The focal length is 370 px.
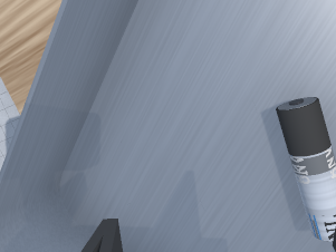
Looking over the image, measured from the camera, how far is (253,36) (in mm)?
188

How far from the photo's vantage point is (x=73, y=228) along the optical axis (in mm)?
257

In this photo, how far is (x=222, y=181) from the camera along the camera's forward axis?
218 millimetres

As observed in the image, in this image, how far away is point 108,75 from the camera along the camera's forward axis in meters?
0.22

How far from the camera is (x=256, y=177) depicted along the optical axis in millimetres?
210

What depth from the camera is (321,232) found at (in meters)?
0.19
